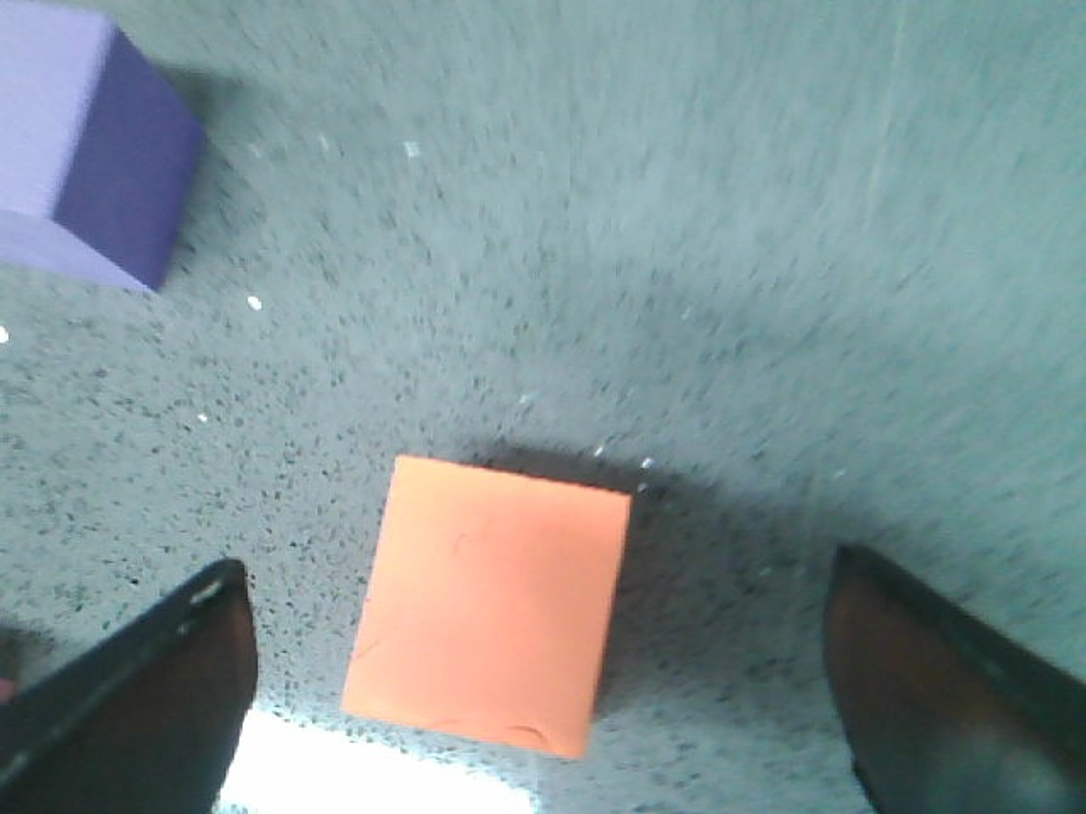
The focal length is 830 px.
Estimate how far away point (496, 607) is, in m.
0.197
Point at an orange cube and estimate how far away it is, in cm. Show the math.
Position in the image: (496, 567)
Opposite edges: (462, 734), (513, 474)
Size in pixels = sqrt((513 - 462)^2 + (734 - 474)^2) = 265 px
Actual size ≈ 6.0 cm
Distance from the camera = focal length * actual size / size in pixels = 830 * 6.0 / 265 = 18.8 cm
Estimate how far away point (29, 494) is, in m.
0.267
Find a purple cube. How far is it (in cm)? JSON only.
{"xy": [99, 139], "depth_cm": 23.3}
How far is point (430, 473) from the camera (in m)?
0.205
